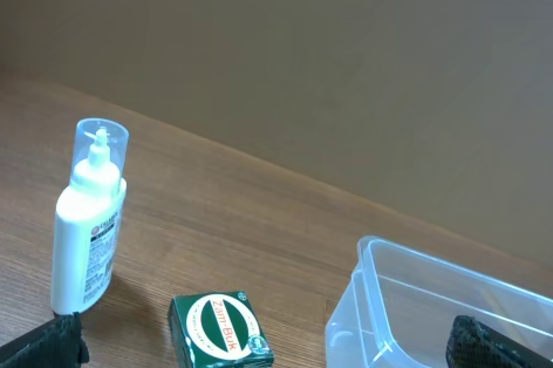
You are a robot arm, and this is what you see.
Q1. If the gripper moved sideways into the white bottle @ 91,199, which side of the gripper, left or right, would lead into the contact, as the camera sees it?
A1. left

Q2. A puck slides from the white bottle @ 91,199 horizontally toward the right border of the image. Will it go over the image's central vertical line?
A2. yes

